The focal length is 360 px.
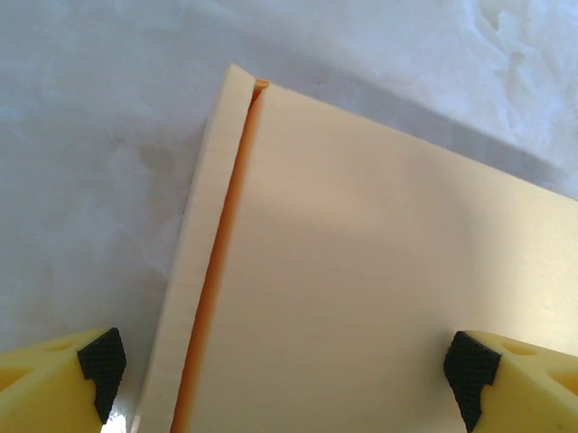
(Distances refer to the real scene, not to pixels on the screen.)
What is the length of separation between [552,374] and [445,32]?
4.82 inches

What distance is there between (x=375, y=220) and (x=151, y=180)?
6.3 centimetres

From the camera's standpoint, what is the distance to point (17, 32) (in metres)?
0.089

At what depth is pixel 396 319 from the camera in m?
0.091

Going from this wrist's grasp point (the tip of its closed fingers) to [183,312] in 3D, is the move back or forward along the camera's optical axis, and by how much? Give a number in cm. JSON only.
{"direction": "back", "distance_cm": 1.8}

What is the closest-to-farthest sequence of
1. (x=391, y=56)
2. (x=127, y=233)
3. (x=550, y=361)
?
(x=550, y=361)
(x=127, y=233)
(x=391, y=56)

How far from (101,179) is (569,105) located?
0.646ft

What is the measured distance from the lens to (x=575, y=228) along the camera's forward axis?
11.0cm

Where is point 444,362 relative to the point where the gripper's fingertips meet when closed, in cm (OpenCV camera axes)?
(4.4, 0.5, 0.3)

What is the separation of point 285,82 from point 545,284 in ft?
0.333

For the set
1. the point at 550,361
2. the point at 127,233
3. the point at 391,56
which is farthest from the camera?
the point at 391,56

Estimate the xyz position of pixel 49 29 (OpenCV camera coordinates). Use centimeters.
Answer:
(-6.0, -4.9, 9.1)

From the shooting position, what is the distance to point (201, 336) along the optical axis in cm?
7.7

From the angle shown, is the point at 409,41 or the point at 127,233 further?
the point at 409,41

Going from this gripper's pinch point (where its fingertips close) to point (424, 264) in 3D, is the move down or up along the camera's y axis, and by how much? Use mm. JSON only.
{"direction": "up", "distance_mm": 22}

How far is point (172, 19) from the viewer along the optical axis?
3.98 inches

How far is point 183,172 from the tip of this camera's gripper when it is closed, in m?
0.057

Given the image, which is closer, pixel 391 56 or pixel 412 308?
pixel 412 308

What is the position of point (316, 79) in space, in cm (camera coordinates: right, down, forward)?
(1.1, -4.6, 11.7)

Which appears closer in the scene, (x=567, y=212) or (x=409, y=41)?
(x=567, y=212)

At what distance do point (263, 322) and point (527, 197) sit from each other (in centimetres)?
8.6

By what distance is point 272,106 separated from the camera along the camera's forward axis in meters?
0.084

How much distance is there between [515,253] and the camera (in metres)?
0.103

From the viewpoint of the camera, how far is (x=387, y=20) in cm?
12.6

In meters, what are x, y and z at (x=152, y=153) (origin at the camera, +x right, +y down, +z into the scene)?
(-0.037, -0.019, 0.101)

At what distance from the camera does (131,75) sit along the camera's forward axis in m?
0.098

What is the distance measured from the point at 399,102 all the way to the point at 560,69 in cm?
9.1
